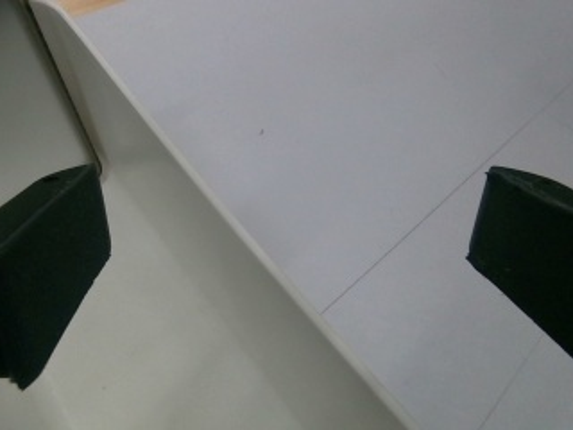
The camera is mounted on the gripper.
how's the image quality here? It's a bit soft and grainy, with dim, fairly even lighting.
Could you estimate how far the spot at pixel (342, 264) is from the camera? 23.2 centimeters
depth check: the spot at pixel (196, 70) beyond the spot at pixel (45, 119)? yep
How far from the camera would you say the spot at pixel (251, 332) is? 17.8 centimeters
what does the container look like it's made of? It looks like smooth, off-white plastic.
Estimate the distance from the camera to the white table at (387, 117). 30.5 centimeters
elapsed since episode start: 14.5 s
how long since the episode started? 14.5 s
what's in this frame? Two dark gripper fingers over an empty-looking off-white bin or tray, with a pale flat surface marked by thin lines next to it.
